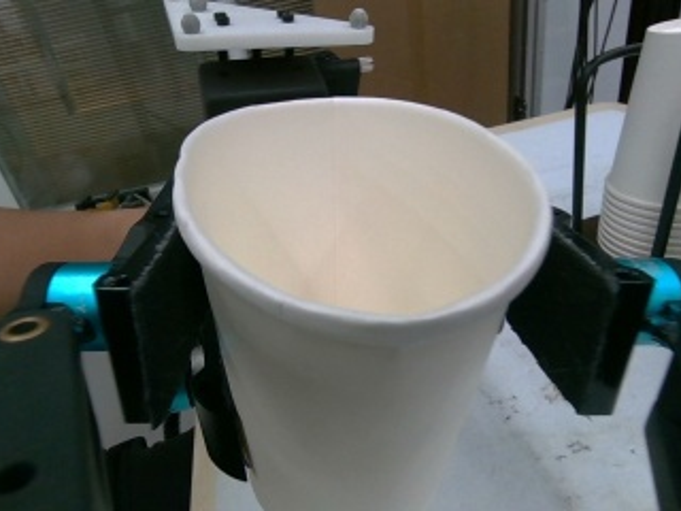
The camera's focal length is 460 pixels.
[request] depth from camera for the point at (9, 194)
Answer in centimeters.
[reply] 186.5
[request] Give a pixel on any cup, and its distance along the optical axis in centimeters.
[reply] (364, 352), 6.3 cm
